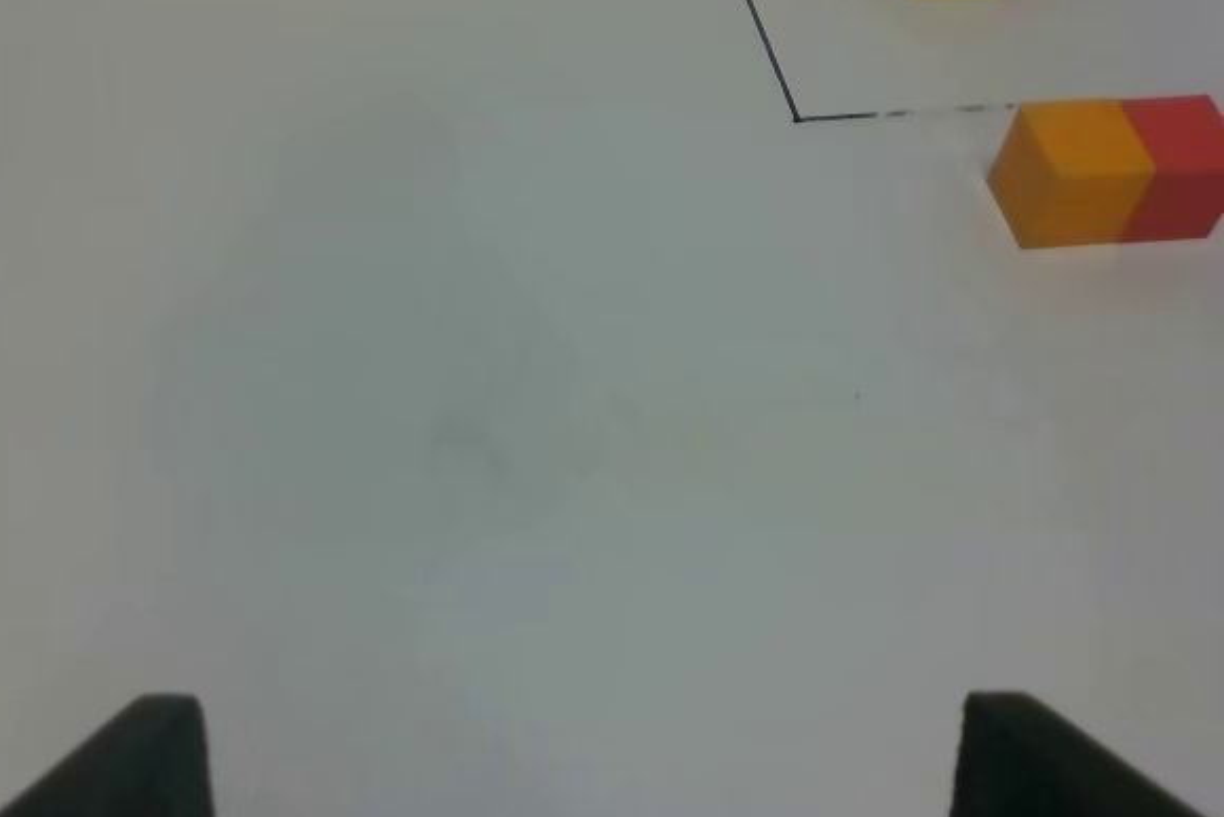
<question>Wider than 1 inch? I mean the orange block at (1071, 174). (yes/no)</question>
<answer>yes</answer>
<question>What distance is there between the orange block at (1071, 174) and the red block at (1178, 131)?</question>
<answer>approximately 1.9 inches</answer>
<question>How far from the camera would you say the red block at (1178, 131) is?</question>
<answer>approximately 19.1 inches</answer>
